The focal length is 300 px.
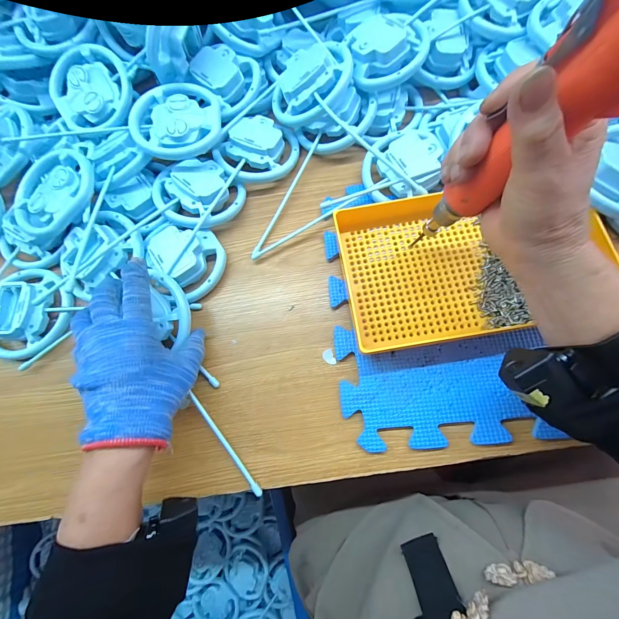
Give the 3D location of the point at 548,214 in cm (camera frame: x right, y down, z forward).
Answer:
(14.2, -5.6, 17.9)

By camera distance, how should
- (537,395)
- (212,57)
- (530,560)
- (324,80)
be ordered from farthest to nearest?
(212,57), (324,80), (530,560), (537,395)

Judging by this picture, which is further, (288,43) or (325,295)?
(288,43)

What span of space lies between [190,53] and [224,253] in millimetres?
268

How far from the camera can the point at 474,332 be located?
0.290 metres

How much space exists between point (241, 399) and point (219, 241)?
0.607 feet

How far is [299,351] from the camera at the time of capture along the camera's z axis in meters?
0.317

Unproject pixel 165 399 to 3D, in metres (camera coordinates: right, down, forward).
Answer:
(-0.119, 0.075, 0.250)

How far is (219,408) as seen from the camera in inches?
12.04

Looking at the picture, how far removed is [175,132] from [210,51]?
0.133 meters

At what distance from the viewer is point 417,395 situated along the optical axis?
287 millimetres

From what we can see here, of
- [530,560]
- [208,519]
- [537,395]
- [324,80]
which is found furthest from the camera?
[208,519]

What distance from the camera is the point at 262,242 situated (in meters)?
0.355

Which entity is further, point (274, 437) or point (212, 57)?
point (212, 57)

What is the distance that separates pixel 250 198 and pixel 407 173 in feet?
0.618

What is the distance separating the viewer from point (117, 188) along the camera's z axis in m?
0.363

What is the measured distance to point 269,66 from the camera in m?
0.415

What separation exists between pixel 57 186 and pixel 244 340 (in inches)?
11.07

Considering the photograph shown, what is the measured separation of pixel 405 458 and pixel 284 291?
0.205 m

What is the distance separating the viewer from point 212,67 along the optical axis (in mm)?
373

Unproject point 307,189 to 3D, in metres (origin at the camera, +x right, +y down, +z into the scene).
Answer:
(-0.003, -0.149, 0.376)

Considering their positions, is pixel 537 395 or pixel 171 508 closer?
pixel 537 395

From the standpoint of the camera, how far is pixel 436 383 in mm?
289
